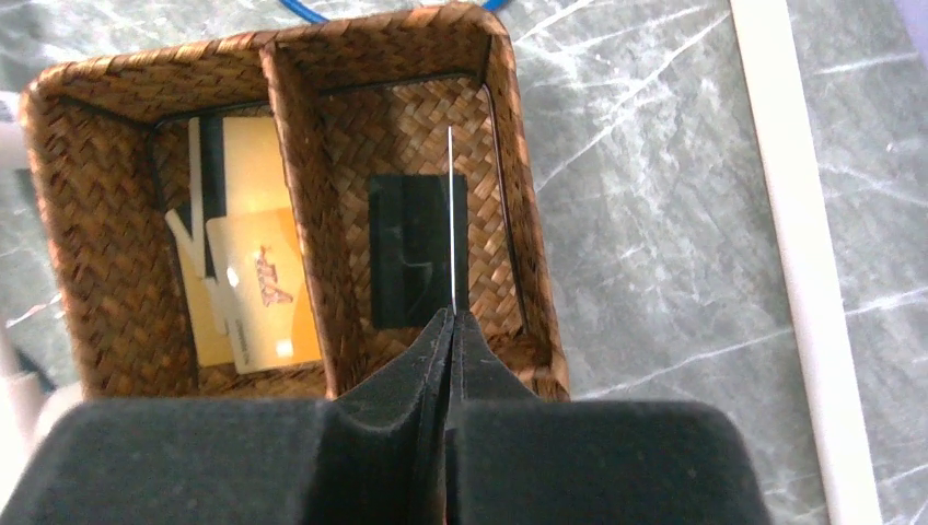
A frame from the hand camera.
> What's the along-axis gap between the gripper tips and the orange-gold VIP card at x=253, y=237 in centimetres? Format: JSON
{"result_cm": 9}
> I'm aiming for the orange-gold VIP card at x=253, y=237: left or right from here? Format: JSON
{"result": "left"}
